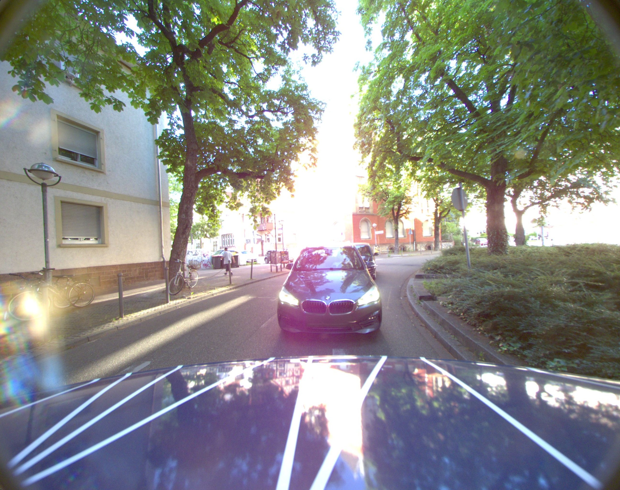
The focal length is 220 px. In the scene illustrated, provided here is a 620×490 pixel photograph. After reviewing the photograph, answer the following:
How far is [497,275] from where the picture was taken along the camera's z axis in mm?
4596

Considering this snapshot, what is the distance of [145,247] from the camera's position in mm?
10359

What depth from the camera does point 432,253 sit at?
2566 cm

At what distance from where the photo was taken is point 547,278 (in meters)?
3.61

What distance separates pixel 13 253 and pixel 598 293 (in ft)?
43.6

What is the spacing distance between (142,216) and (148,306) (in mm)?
5746

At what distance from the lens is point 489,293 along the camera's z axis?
10.5 feet

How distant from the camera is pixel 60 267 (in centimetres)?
751

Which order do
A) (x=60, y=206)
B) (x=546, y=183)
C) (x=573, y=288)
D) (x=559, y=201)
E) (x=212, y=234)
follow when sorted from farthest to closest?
(x=212, y=234)
(x=559, y=201)
(x=546, y=183)
(x=60, y=206)
(x=573, y=288)

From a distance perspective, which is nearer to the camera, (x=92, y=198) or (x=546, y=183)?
(x=92, y=198)

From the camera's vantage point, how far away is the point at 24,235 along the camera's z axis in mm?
6847

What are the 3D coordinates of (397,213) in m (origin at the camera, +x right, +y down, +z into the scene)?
(10.25, -4.06, 25.98)

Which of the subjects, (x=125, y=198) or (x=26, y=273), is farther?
(x=125, y=198)

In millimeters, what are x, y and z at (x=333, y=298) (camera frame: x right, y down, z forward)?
(347, 813, 3445)

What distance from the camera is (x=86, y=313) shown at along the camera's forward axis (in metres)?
6.04

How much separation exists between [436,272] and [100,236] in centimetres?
1346

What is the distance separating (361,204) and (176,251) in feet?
77.2

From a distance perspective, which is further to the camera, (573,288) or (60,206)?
(60,206)

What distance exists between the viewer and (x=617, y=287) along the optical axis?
284 cm

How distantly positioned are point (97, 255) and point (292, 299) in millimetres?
9643

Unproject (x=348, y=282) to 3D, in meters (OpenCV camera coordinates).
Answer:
(0.67, 0.62, 3.91)

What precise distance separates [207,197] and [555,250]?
1466 cm

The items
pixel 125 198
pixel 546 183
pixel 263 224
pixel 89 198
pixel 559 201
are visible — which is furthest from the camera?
pixel 263 224
